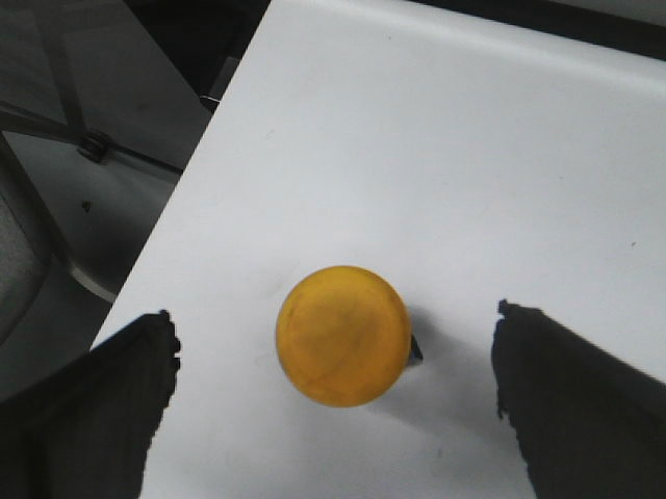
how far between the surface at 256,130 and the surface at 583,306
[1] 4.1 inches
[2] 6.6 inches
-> 2
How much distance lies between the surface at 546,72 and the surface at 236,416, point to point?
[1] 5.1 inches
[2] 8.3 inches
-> 2
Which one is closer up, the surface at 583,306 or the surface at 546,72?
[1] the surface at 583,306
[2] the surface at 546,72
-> 1
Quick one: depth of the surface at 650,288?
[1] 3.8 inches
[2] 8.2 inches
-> 2
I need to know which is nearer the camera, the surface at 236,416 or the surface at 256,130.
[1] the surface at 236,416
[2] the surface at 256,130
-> 1
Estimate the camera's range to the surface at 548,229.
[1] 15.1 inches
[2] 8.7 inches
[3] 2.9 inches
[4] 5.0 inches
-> 2
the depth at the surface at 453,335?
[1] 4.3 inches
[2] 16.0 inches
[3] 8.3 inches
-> 3
